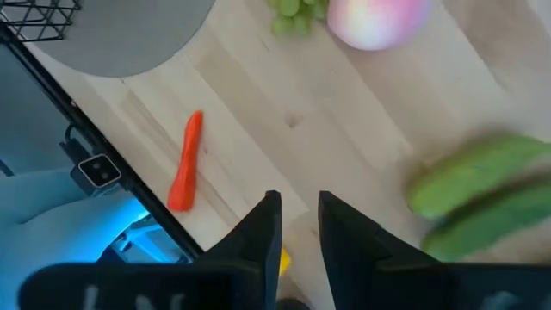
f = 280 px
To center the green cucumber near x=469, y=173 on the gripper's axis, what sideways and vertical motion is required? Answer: It's 16.9 centimetres right and 5.0 centimetres down in the gripper's frame.
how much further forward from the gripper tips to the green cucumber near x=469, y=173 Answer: Something like 13.7 centimetres.
